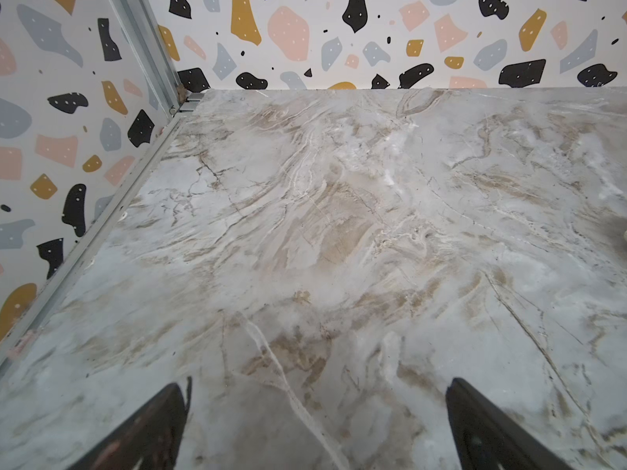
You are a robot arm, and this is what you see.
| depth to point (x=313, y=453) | 14 centimeters |
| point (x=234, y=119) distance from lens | 36 centimeters |
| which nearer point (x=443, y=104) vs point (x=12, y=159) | Point (x=12, y=159) |
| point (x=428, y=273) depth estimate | 20 centimeters |
